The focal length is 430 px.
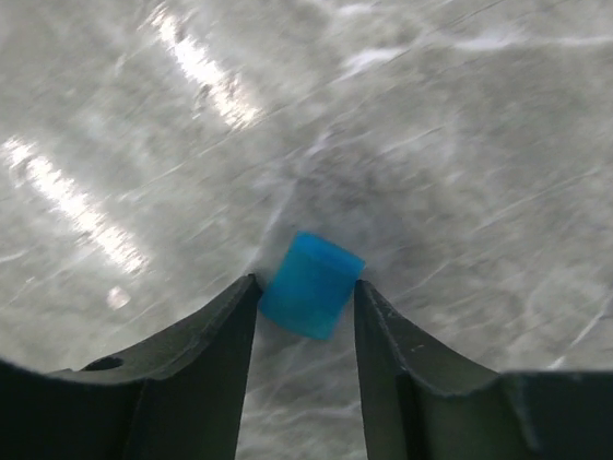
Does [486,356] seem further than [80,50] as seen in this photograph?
Yes

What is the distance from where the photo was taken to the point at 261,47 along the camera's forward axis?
0.14 meters

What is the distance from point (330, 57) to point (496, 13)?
0.06 metres

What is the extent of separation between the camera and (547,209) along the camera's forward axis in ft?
0.51

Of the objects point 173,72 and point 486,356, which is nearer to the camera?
point 173,72

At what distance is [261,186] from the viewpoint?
0.15m

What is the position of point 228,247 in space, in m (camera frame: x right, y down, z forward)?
(-0.027, 0.006, 0.151)

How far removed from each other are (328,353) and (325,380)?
0.44 inches

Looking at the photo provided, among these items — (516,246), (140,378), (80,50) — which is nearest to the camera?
(140,378)

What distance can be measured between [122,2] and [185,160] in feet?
0.17

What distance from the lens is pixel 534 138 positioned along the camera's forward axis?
15.1cm

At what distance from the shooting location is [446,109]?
147 mm

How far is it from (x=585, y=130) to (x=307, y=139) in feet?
0.33

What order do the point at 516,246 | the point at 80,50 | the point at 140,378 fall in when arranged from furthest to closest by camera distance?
the point at 516,246, the point at 80,50, the point at 140,378

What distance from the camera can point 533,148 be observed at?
0.498 feet

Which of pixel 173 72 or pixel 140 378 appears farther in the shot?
pixel 173 72

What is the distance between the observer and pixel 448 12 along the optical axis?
5.58 inches

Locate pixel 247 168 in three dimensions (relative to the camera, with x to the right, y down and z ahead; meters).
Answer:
(-0.020, -0.021, 0.146)

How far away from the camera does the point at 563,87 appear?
149 mm

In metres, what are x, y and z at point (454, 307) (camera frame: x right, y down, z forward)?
(0.056, 0.030, 0.161)

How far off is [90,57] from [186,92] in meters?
0.03

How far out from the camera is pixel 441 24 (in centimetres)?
14.2

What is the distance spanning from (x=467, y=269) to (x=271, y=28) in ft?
0.36
